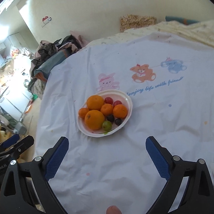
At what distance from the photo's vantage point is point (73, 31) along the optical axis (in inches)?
47.89

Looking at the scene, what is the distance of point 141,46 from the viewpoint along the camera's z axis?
58.5 centimetres

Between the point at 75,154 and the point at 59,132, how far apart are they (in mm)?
112

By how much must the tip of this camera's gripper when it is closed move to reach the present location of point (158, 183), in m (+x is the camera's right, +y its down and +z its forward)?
(0.105, 0.118, 0.016)

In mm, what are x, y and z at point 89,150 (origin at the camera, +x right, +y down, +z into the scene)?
(-52, 127, 276)

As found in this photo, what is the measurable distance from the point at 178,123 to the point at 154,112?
84 mm

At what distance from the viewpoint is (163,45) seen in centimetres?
50.9

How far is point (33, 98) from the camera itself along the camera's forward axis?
88.04 inches

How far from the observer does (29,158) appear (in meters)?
1.00

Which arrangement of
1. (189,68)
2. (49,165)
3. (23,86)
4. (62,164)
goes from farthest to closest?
(23,86) → (189,68) → (62,164) → (49,165)

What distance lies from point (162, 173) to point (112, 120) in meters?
0.25

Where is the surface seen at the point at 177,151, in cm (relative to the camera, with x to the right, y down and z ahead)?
(16.8, 10.4, 18.2)

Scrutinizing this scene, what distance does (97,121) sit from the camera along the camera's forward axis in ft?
0.98

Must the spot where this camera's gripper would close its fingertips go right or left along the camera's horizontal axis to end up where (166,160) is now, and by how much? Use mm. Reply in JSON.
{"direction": "right", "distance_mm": 47}

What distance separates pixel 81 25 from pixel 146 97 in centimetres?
160.0

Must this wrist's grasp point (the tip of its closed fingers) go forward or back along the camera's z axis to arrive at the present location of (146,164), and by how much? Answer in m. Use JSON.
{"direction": "forward", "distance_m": 0.063}

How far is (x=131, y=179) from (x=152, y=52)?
606mm

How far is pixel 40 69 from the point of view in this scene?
1.622ft

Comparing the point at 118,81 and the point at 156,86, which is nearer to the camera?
the point at 156,86

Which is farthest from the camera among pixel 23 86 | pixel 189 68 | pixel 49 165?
pixel 23 86

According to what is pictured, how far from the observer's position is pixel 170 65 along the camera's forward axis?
0.37m

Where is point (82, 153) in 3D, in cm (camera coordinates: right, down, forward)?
(-7.5, 13.9, 27.3)

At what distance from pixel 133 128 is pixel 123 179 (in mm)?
141

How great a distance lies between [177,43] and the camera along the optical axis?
0.47 m

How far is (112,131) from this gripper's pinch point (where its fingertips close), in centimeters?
15.1

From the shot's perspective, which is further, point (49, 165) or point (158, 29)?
point (158, 29)

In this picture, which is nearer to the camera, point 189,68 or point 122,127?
point 122,127
